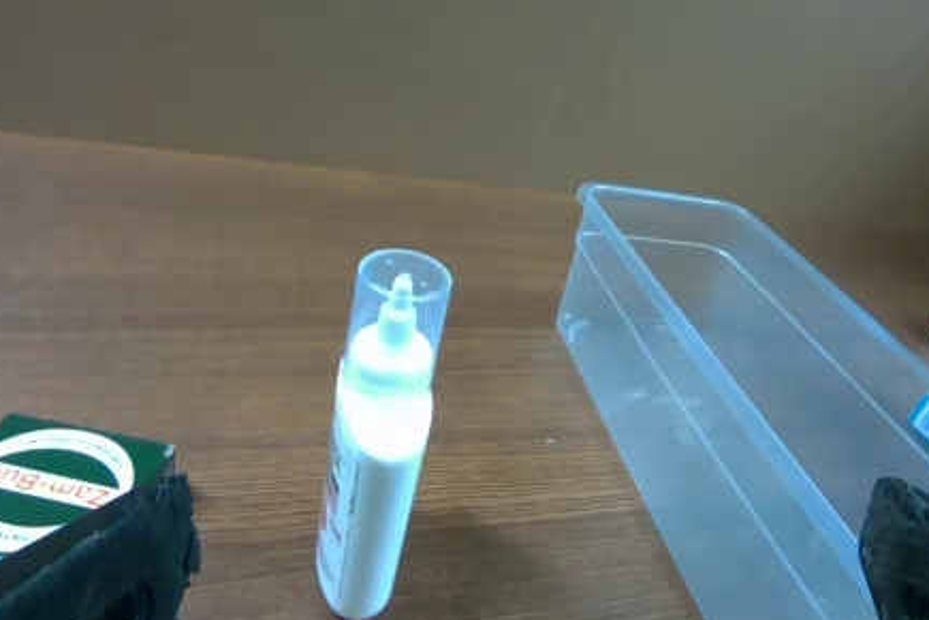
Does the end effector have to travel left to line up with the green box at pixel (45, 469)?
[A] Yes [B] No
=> A
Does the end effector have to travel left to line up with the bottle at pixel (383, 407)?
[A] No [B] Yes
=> B
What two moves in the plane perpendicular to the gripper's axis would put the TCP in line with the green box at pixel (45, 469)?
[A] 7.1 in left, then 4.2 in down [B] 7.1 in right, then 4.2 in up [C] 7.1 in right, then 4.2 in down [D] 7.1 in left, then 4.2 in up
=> A
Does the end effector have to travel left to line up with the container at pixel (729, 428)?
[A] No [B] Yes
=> A
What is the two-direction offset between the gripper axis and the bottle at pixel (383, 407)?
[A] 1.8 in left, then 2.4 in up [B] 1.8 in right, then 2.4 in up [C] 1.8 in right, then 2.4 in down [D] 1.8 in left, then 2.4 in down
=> D
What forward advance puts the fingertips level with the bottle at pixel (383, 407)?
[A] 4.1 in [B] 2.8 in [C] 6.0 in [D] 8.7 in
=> A
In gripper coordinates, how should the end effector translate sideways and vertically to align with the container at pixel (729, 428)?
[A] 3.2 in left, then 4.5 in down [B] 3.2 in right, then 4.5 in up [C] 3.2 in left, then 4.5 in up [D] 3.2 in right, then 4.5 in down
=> D
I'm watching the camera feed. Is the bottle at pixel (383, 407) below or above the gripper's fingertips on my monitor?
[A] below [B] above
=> B
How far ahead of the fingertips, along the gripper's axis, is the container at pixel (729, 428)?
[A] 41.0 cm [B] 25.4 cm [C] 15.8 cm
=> C
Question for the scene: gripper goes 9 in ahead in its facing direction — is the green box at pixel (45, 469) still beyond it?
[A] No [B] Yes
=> A
